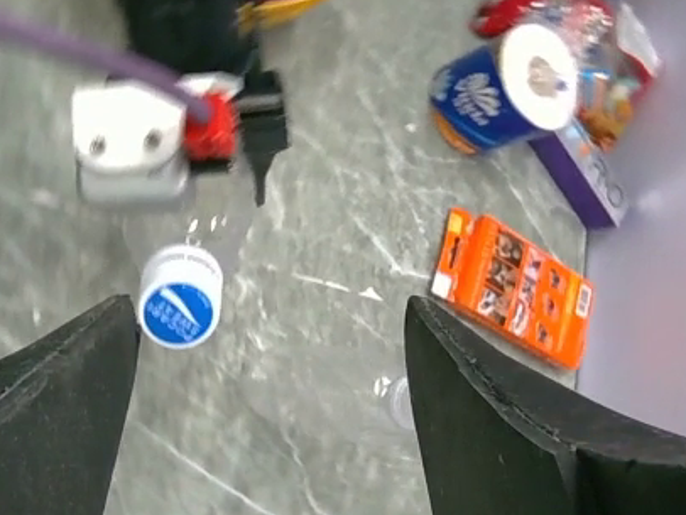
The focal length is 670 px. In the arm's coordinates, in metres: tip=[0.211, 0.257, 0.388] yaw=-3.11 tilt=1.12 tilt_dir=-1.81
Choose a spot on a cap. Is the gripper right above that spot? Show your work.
Cap: pixel (179, 306)
Where the gripper would land: (32, 334)
Gap right in the image ≈ 0.012 m
Gap up in the image ≈ 0.007 m
Image right, in the arm's axes = (cos(yaw), sin(yaw)) = (cos(-3.11), sin(-3.11)) = (-1.000, -0.032)
Image up, in the arm's axes = (-sin(yaw), cos(yaw)) = (0.032, -1.000)
Move = gap right × image right + gap up × image up = 0.012 × (-1.000, -0.032) + 0.007 × (0.032, -1.000) = (-0.012, -0.007) m
New position = tip + move = (0.211, 0.257) + (-0.012, -0.007) = (0.199, 0.250) m
Length of the move = √((-0.012)² + (-0.007)²) = 0.014 m
Lined up (within 0.02 m)? 0.014 < 0.02, so yes
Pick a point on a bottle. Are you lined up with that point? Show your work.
Bottle: pixel (186, 247)
Where the gripper would land: (32, 334)
Gap right in the image ≈ 0.017 m
Gap up in the image ≈ 0.029 m
Image right, in the arm's axes = (cos(yaw), sin(yaw)) = (cos(-3.11), sin(-3.11)) = (-1.000, -0.032)
Image up, in the arm's axes = (-sin(yaw), cos(yaw)) = (0.032, -1.000)
Move = gap right × image right + gap up × image up = 0.017 × (-1.000, -0.032) + 0.029 × (0.032, -1.000) = (-0.016, -0.030) m
New position = tip + move = (0.211, 0.257) + (-0.016, -0.030) = (0.195, 0.227) m
Length of the move = √((-0.016)² + (-0.030)²) = 0.034 m
Lined up (within 0.02 m)? 0.034 ≥ 0.02, so no
